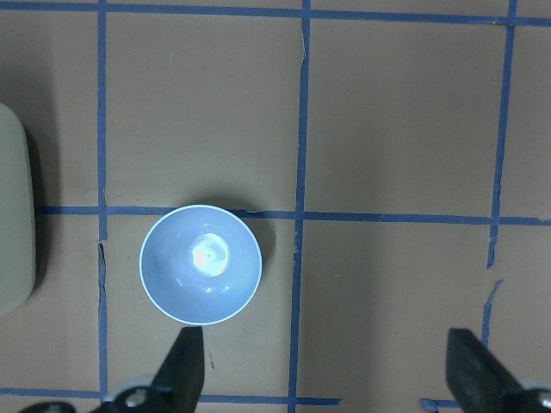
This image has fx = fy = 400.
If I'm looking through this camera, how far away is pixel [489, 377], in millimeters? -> 113
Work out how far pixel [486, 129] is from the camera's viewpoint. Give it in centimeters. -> 48.1
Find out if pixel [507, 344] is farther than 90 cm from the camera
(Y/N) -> N
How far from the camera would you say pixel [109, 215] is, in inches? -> 19.5
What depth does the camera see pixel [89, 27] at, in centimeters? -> 47.3
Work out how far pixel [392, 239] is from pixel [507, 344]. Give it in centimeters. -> 20.3
